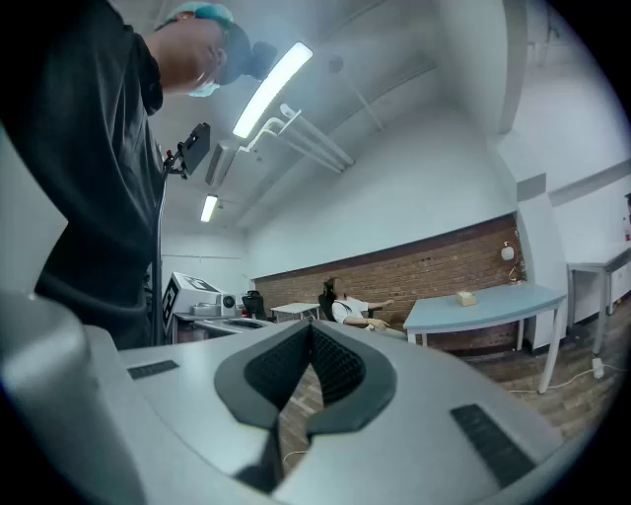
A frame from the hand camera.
camera range to point (211, 199): 238 cm
measured depth of point (270, 148): 197 cm
real distance point (374, 242) to point (216, 223): 424 cm
distance point (333, 168) to point (270, 148): 101 cm
distance from camera to point (411, 293): 152 cm
closer one (point (216, 223), point (351, 143)): point (351, 143)
camera-to-point (333, 168) distance: 203 cm
point (374, 242) depth: 176 cm
